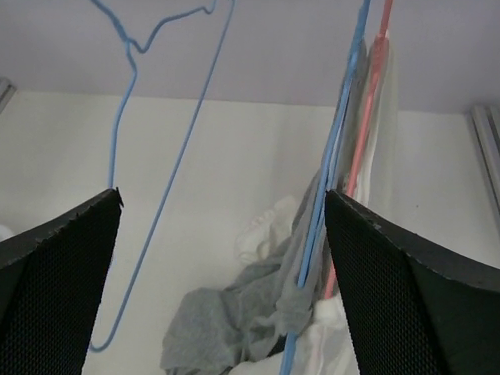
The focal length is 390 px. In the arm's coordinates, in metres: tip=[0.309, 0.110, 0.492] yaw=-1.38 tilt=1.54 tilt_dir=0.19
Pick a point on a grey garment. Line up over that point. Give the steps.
Grey garment: at (221, 329)
Where the gripper would land: (263, 360)
Offset right in the picture ≈ -0.054 m
Offset up in the picture ≈ 0.047 m
Picture right, in the arm's axes = (cos(yaw), sin(yaw)) = (cos(-1.38), sin(-1.38)) = (0.190, -0.982)
Picture up, in the arm's axes = (-sin(yaw), cos(yaw)) = (0.982, 0.190)
Move = offset right × picture right + offset up × picture up = -0.054 × (0.190, -0.982) + 0.047 × (0.982, 0.190) = (0.036, 0.062) m
New position = tip + move = (0.309, 0.110) + (0.036, 0.062) = (0.345, 0.172) m
Length of the move = √(0.036² + 0.062²) = 0.072 m
Lined up already (within 0.02 m)? 0.072 ≥ 0.02, so no
